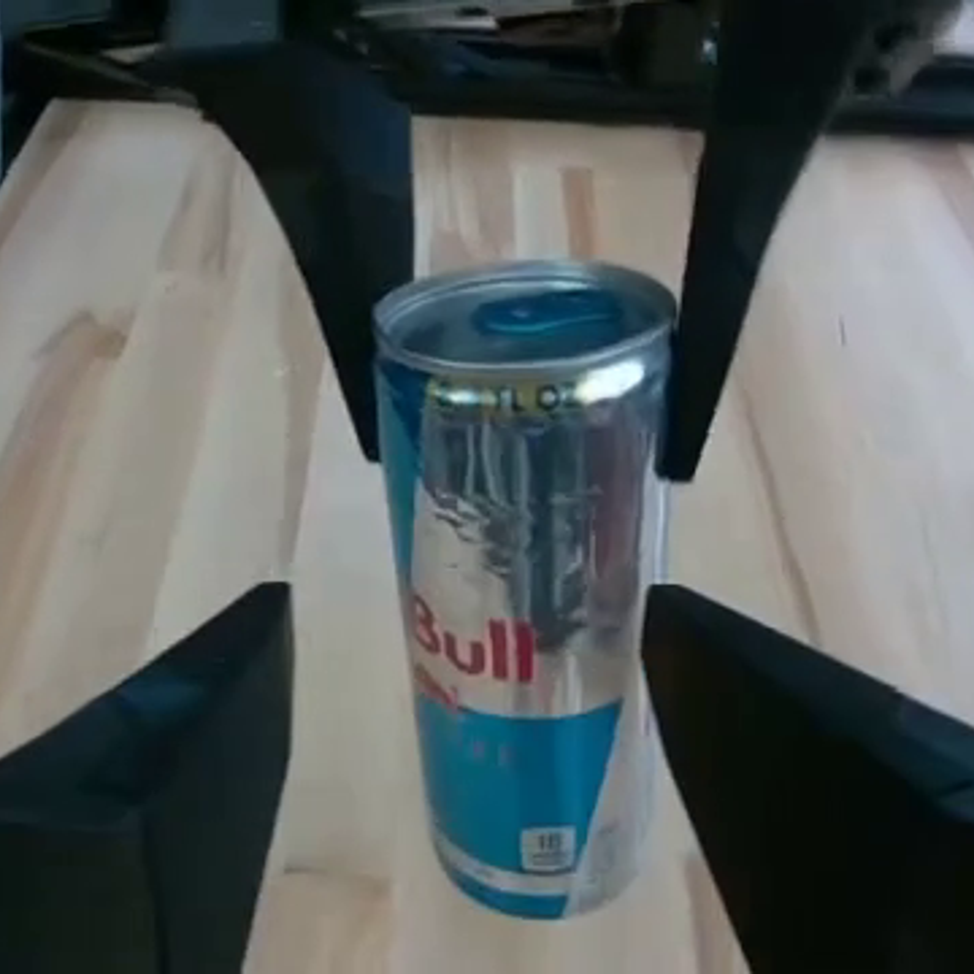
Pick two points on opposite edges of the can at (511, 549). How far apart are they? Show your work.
True span ≈ 13.0 cm
Edges: (490, 907), (528, 264)
Span in pixels = sqrt((528 - 490)^2 + (907 - 264)^2) = 644 px
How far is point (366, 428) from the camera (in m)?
0.16
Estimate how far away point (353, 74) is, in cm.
15.6
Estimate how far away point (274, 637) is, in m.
0.09
